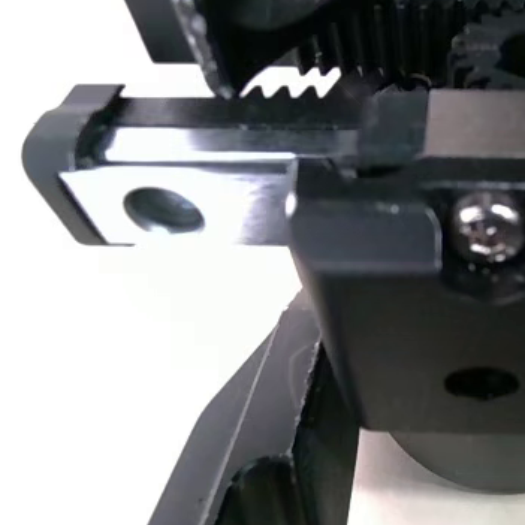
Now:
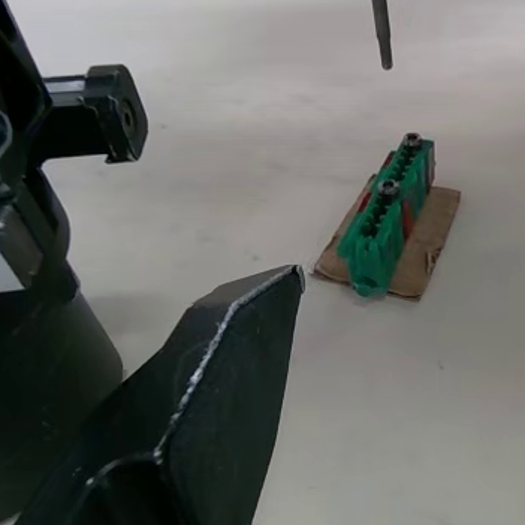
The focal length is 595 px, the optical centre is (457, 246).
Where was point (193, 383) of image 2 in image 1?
on the gripper
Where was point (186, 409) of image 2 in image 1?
on the gripper
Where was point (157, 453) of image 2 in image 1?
on the gripper
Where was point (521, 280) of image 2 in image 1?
out of view
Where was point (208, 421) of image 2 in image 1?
on the gripper
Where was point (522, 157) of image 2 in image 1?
out of view
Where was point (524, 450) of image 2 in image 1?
out of view
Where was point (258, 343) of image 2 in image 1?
on the gripper
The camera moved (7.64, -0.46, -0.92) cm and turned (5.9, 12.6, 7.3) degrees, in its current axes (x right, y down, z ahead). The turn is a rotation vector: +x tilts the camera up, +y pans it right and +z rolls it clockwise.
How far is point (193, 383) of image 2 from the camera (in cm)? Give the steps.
In image 1: it moves with the camera, so can't triangulate
Estimated depth ≈ 6.3 cm
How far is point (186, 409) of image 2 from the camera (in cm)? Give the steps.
In image 1: it moves with the camera, so can't triangulate
Estimated depth ≈ 6.0 cm
